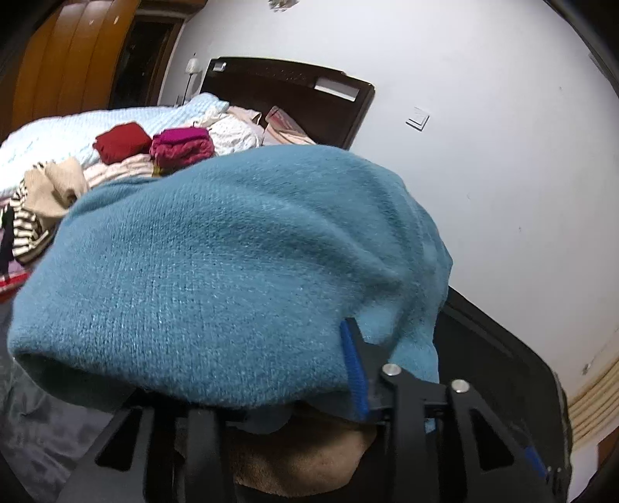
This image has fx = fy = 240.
What depth does the camera see the dark headboard at (inches)? Answer in a sentence. The distance from the camera to the dark headboard comes out to 46 in.
Distance from camera to the point at (407, 148): does it exceed 20 in? yes
What's the camera's distance to the point at (324, 313) (inches)? Answer in a sentence. Along the camera's viewing axis, the point at (324, 313) is 4 in out.
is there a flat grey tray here no
